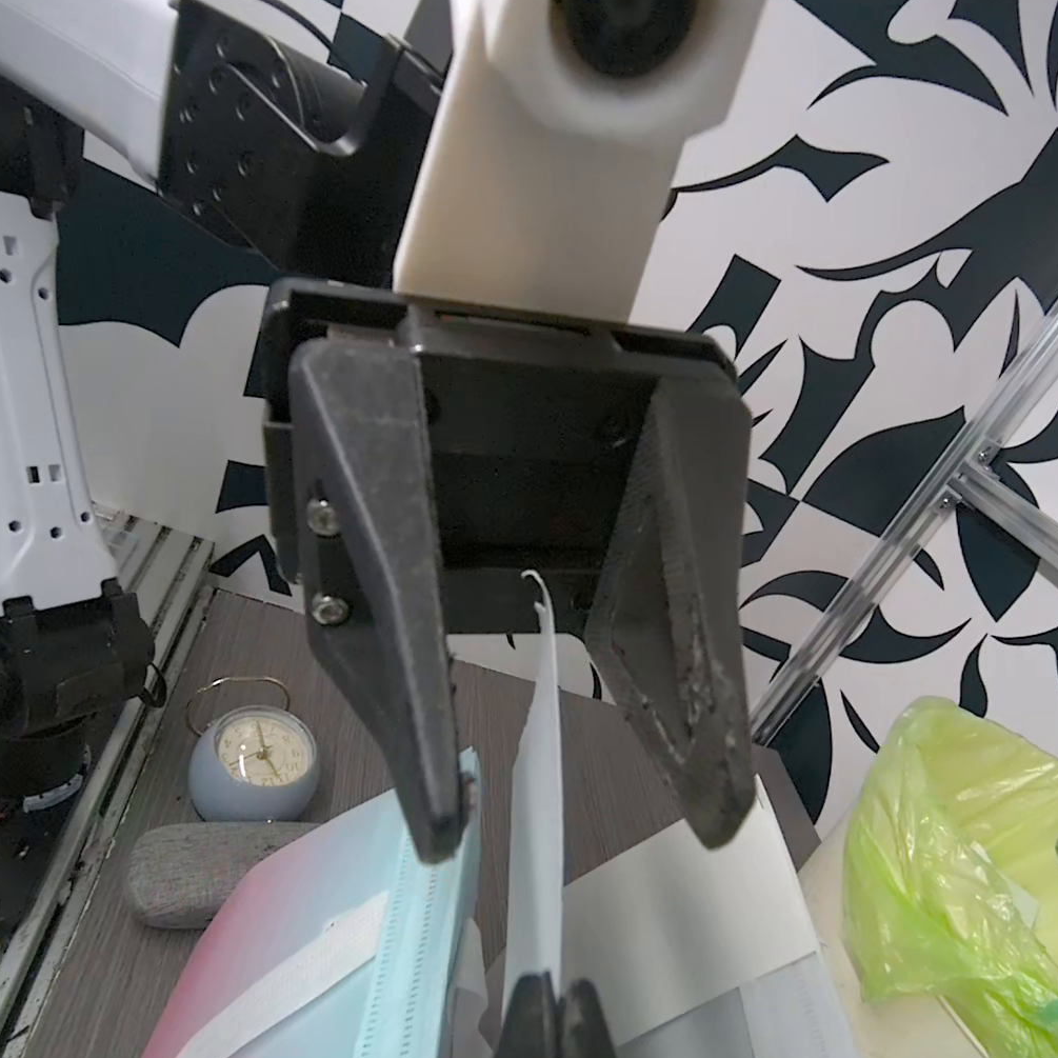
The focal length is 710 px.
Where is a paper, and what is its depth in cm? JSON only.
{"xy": [691, 919], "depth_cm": 33.4}
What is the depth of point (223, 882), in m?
0.433
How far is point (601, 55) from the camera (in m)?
0.108
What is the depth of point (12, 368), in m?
0.352
